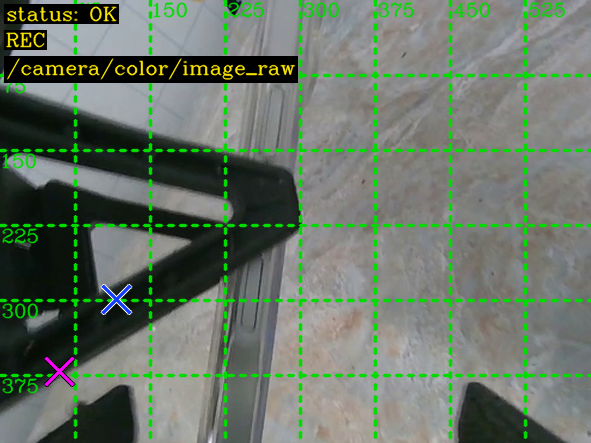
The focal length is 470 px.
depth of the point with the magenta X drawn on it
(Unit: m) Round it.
0.08 m
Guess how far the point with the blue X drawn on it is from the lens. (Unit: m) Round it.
0.08 m
